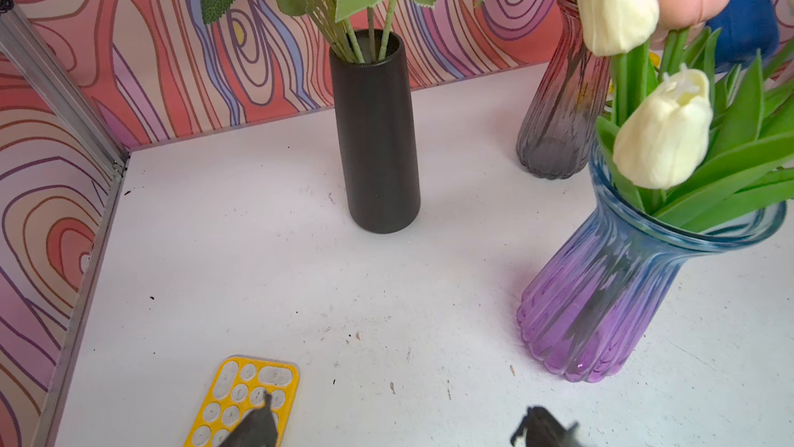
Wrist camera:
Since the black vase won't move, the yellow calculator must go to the right in the image to meet it.
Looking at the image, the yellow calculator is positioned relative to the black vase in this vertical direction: down.
